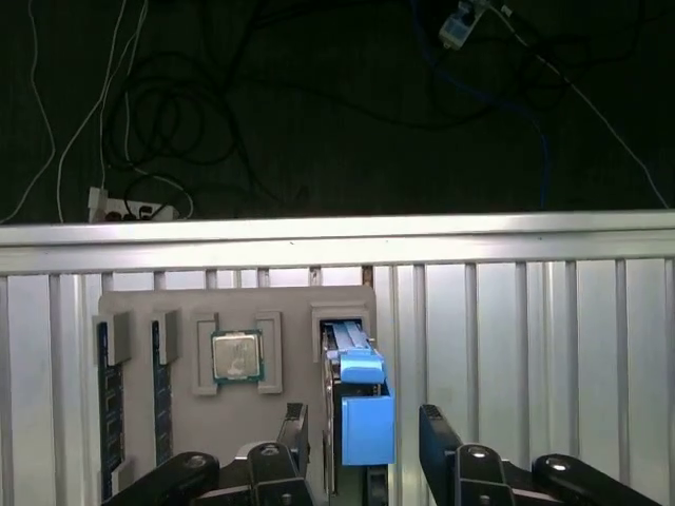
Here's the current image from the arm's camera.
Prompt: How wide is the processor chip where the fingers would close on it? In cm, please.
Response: Around 3.3 cm.

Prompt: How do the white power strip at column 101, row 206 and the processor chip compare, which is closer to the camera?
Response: The processor chip.

